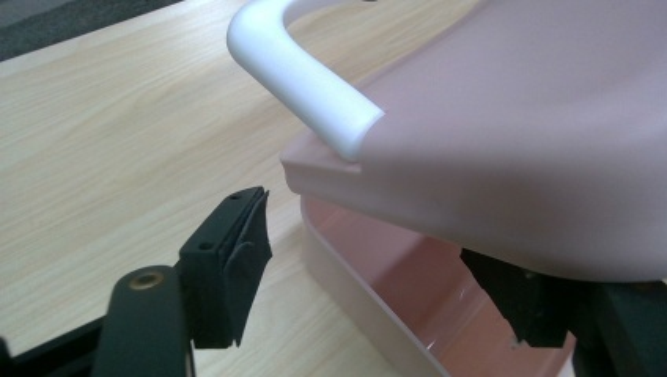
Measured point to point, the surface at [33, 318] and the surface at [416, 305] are 30 cm apart.
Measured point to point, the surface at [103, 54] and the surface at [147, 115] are 9 cm apart.
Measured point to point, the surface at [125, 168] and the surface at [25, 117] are 11 cm apart.
